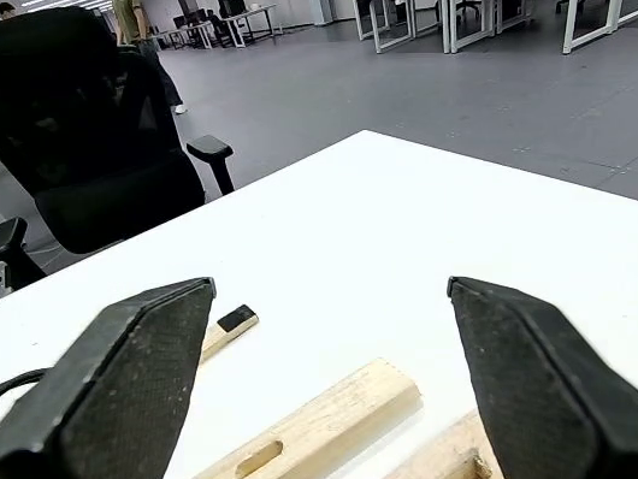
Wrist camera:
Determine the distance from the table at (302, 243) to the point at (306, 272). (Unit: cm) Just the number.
6.1
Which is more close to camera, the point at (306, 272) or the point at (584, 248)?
point at (584, 248)
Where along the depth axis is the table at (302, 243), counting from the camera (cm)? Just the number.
43.1
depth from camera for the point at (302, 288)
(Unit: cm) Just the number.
35.6
